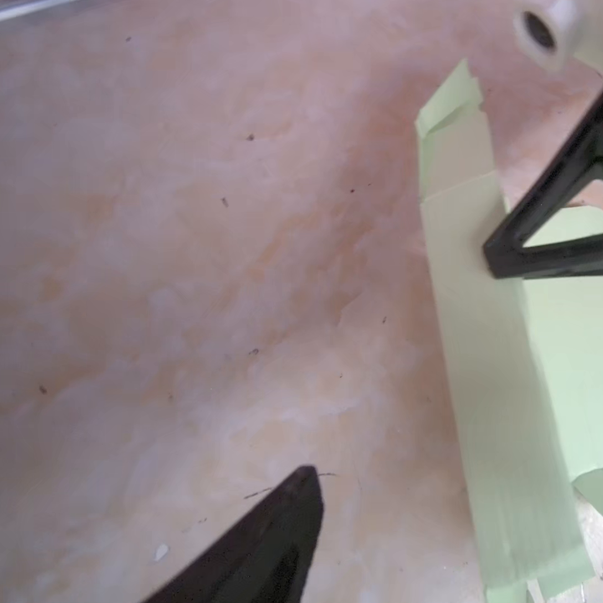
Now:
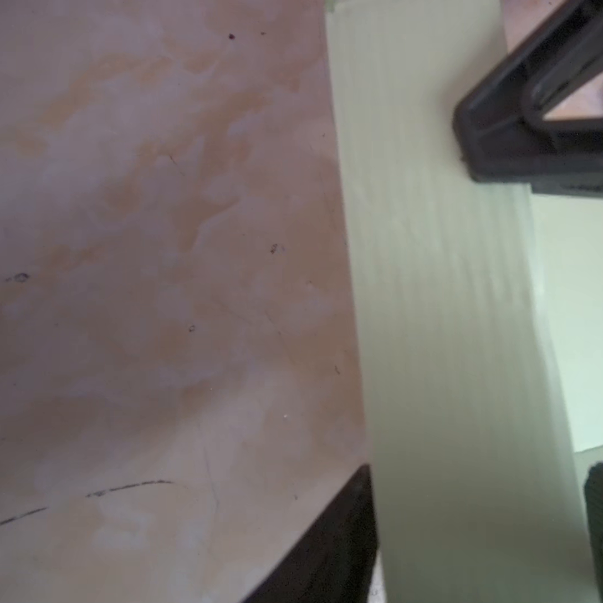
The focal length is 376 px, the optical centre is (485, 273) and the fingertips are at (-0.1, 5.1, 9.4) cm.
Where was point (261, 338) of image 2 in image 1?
[380, 379]
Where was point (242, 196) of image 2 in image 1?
[364, 288]
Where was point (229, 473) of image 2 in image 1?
[367, 469]
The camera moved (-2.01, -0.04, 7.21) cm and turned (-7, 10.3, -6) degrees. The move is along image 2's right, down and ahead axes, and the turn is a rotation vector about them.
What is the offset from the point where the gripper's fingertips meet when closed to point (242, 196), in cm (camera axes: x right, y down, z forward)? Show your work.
In image 1: (364, 288)
Lens distortion: small
Corrected for the turn = (364, 288) rotated by (7, -10.3, 6) degrees = (285, 224)
Shift in x = 285 − 242 = 43 px
Pixels from centre = 285 − 485 = -200 px
Depth = (focal length × move right − pixels from centre × move ahead) / shift = (376 × (-2.01) − (-200) × 7.21) / 43 = (-755.76 − (-1442)) / 43 = 686.24 / 43 = 16.0 cm
Right of the camera ≈ -10.4 cm
Down from the camera ≈ -3.1 cm
From the fingertips = (right, down, depth) − fingertips = (-10.4, -3.1, 16.0) − (-0.1, 5.1, 9.4) = (-10.3, -8.2, 6.6) cm
Between the fingers? no
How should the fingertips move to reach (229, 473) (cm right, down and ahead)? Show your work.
In image 1: (367, 469)
Lens distortion: small, but non-square pixels can throw off triangulation
Estimated depth ≈ 14.6 cm
Right of the camera ≈ -10.0 cm
Down from the camera ≈ 7.2 cm
From the fingertips = (right, down, depth) − fingertips = (-10.0, 7.2, 14.6) − (-0.1, 5.1, 9.4) = (-9.9, 2.1, 5.2) cm
Between the fingers? no
